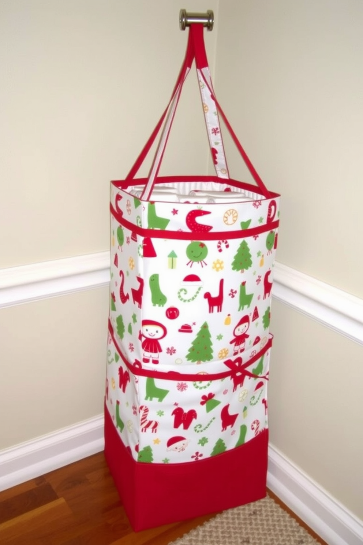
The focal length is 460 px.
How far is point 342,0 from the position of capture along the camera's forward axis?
3.33 feet

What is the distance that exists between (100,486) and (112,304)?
0.59 meters

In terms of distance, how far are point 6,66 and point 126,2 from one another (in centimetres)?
37

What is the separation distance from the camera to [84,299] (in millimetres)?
1405

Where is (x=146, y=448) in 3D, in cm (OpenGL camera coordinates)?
(-9, -45, -117)

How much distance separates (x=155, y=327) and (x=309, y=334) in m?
0.45

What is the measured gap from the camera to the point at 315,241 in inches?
47.0

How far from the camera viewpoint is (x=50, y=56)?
1141mm

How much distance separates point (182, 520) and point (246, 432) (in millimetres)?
317

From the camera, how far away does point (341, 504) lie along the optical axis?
1248 mm

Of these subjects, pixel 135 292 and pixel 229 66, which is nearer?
pixel 135 292

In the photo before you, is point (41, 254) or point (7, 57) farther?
point (41, 254)

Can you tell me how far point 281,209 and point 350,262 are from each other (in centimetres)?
27

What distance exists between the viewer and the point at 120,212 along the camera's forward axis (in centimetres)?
112

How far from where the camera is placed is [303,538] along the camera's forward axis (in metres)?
1.29

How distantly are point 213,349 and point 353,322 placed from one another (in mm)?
344

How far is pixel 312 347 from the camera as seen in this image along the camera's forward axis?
4.09 ft

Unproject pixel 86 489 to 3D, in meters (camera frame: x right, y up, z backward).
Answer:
(-0.29, -0.67, -1.42)

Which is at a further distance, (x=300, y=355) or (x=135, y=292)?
(x=300, y=355)

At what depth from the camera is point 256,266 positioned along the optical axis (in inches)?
44.1

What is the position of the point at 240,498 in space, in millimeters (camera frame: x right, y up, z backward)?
(172, -661, -1345)
